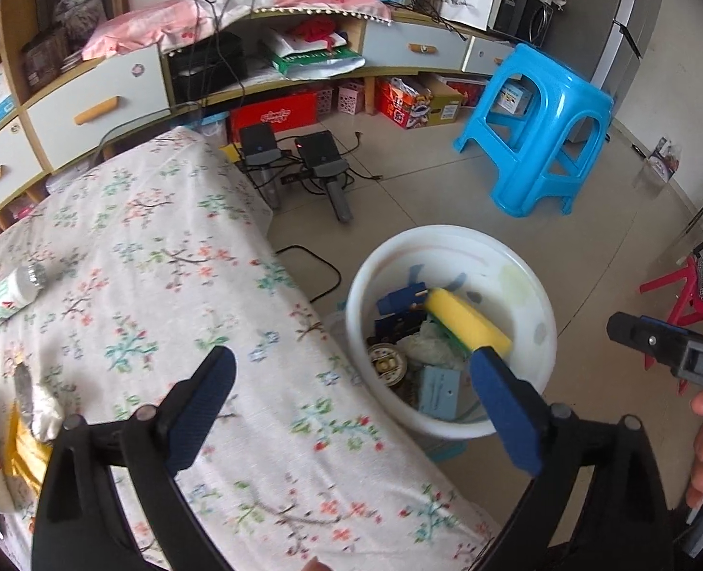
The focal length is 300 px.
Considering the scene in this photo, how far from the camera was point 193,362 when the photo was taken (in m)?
0.172

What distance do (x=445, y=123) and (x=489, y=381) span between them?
116.9cm

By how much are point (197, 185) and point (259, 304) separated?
0.147 m

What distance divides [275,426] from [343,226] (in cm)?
55.5

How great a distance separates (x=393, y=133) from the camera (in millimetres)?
910

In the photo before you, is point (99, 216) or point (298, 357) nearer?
point (298, 357)

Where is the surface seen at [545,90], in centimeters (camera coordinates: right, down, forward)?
(50.5, -49.5, 52.1)

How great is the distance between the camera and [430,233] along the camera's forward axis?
0.874ft

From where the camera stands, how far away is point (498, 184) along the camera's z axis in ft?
2.503

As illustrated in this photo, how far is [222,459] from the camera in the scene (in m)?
0.143

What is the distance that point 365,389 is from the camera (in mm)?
183

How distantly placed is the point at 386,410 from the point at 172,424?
0.493ft

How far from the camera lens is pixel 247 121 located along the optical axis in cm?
74.2

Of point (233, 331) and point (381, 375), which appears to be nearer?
point (233, 331)

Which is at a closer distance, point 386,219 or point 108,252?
point 108,252

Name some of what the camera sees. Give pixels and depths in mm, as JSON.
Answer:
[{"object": "bin", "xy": [531, 303], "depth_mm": 248}, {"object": "sponge", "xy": [467, 327], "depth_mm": 294}]

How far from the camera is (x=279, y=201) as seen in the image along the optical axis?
2.239 ft

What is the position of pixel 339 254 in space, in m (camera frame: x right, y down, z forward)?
(-0.025, -0.065, 0.627)
